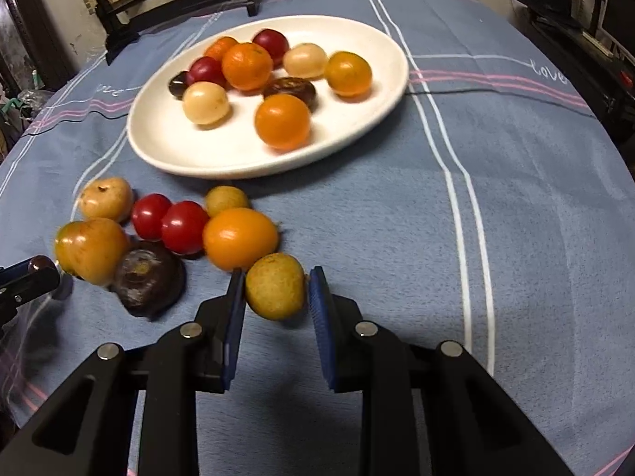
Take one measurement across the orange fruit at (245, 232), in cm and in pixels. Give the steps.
Actual size ≈ 3.8 cm
Opposite edges: (208, 256), (269, 218)
Apparent size = √((269 - 208)² + (256 - 218)²) = 72 px
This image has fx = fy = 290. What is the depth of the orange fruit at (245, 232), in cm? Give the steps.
Distance = focal length × actual size / apparent size = 290 × 3.8 / 72 = 15.3 cm
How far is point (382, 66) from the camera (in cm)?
21.7
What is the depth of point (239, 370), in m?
0.12
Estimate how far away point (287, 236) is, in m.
0.16
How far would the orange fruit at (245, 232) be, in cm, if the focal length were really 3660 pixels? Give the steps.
Distance = focal length × actual size / apparent size = 3660 × 3.8 / 72 = 193.2 cm
